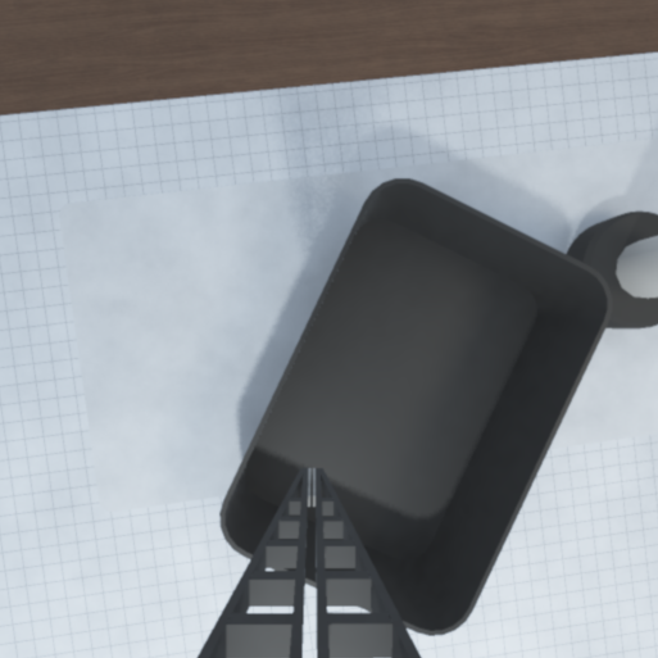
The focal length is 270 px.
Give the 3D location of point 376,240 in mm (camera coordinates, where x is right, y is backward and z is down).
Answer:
(37, -219, -68)

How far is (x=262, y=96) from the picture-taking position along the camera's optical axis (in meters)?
0.218

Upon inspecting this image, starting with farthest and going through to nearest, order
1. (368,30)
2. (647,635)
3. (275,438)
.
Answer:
(368,30) → (647,635) → (275,438)

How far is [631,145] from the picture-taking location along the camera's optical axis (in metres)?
0.239

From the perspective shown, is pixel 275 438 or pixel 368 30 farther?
pixel 368 30

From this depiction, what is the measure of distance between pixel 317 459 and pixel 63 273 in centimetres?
24.7

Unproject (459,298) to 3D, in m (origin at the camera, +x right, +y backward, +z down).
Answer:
(0.104, -0.223, -0.022)

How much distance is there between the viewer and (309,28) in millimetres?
960

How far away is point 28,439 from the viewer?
0.199 m

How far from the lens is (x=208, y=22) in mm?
935

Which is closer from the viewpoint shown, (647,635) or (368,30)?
(647,635)

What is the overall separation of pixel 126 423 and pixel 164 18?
1388 mm

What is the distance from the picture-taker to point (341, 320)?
21.5 cm

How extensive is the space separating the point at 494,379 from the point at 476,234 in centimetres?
11.6

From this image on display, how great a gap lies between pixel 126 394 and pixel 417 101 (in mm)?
329

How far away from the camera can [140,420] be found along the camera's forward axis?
0.205m

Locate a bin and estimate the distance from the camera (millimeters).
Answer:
(425, 395), 219 millimeters

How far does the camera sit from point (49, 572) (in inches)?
7.78
